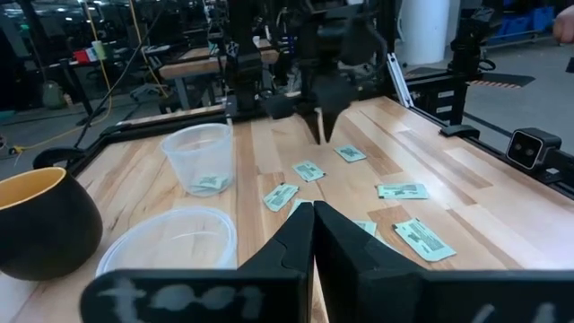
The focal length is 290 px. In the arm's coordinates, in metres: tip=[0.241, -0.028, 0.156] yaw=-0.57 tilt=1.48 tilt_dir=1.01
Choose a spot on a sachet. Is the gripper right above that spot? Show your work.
Sachet: pixel (211, 182)
Spot straight below the gripper: below the picture
Gap right in the picture ≈ -0.147 m
Gap up in the picture ≈ 0.296 m
Picture right, in the arm's axes = (cos(yaw), sin(yaw)) = (cos(-0.57), sin(-0.57)) = (0.842, -0.540)
Picture up, in the arm's axes = (-sin(yaw), cos(yaw)) = (0.540, 0.842)
Move = gap right × picture right + gap up × picture up = -0.147 × (0.842, -0.540) + 0.296 × (0.540, 0.842) = (0.036, 0.329) m
New position = tip + move = (0.241, -0.028) + (0.036, 0.329) = (0.277, 0.301) m
Length of the move = √(0.036² + 0.329²) = 0.331 m
Lined up (within 0.02 m)? 0.331 ≥ 0.02, so no
